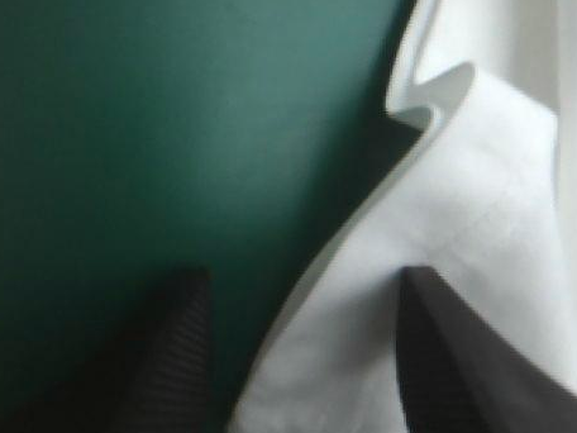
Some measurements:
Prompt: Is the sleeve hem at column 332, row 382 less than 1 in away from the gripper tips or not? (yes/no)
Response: Yes

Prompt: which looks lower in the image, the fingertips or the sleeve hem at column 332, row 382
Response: The sleeve hem at column 332, row 382

